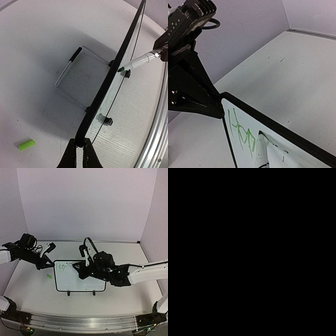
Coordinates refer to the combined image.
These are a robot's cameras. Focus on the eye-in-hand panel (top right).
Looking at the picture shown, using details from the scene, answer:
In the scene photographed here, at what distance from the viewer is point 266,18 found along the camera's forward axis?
0.687 meters

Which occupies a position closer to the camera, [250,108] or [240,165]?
[250,108]

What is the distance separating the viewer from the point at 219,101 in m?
0.189

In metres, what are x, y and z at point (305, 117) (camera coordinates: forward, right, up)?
(0.370, 0.123, -0.075)

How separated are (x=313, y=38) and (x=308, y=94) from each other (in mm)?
304

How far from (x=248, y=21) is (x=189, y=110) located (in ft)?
1.724

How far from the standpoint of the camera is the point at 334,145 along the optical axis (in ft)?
0.953

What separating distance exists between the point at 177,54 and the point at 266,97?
1.044 ft

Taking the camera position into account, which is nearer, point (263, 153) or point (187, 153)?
point (263, 153)

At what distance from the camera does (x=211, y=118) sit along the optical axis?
48.2 centimetres

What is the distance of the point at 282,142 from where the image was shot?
0.117 metres

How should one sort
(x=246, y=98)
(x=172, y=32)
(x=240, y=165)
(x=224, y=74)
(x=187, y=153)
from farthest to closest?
(x=224, y=74)
(x=246, y=98)
(x=187, y=153)
(x=240, y=165)
(x=172, y=32)

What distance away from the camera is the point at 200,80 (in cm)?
19.1

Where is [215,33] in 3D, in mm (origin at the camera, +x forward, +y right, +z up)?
(577, -132, 179)

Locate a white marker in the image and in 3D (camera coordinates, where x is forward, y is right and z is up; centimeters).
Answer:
(261, 166), at (9.9, 0.6, -5.2)

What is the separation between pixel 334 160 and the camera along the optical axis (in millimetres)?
85

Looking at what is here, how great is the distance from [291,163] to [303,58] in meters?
0.467

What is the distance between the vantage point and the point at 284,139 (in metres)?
0.114
